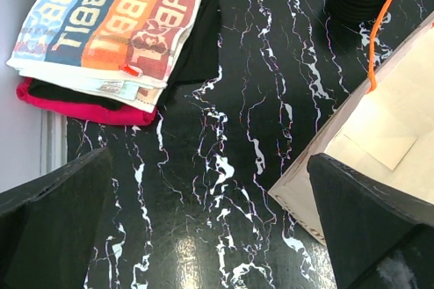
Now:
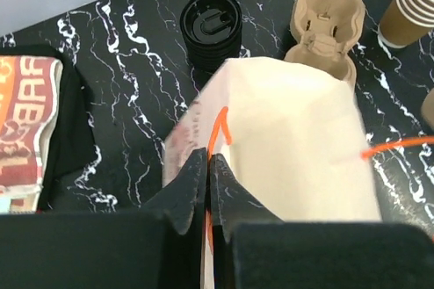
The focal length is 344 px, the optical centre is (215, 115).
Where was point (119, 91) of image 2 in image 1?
[252, 22]
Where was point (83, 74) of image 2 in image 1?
out of view
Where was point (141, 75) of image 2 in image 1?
[276, 12]
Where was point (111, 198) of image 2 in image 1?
[222, 115]
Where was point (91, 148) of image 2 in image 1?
[215, 65]
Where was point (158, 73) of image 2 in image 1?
[293, 14]
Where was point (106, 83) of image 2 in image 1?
[241, 12]
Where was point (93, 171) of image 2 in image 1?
[211, 87]
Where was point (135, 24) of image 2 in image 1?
out of view
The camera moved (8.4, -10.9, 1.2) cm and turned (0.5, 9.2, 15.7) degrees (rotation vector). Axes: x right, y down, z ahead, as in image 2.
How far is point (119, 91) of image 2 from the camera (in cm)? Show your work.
Match in image 1: (252, 22)
Lens distortion: small
With the camera's turn undone = (252, 22) rotated by (-0.5, -9.2, -15.7) degrees = (171, 26)
Shift in y = 26 − 91 = -65 px
Pixels from centre = 26 − 115 = -89 px
Depth = (focal length × move down − pixels from centre × move ahead) ÷ shift = (344 × (-10.9) − (-89) × 1.2) ÷ (-65) = (-3749.6 − (-106.8)) ÷ (-65) = -3642.8 ÷ (-65) = 56.0 cm
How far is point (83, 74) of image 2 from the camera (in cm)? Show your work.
Match in image 1: out of view, so can't triangulate
Depth ≈ 56.3 cm
